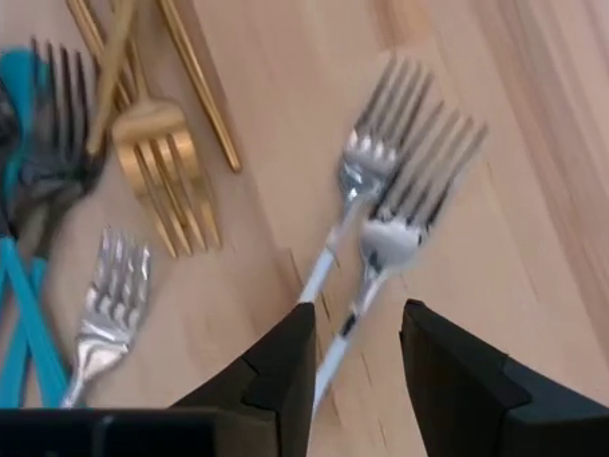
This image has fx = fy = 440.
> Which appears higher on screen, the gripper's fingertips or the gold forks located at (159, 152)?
the gold forks located at (159, 152)
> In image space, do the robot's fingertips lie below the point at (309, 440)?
no
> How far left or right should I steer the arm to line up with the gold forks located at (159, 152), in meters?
0.069 m to the left
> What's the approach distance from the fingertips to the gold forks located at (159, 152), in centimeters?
6.2 cm
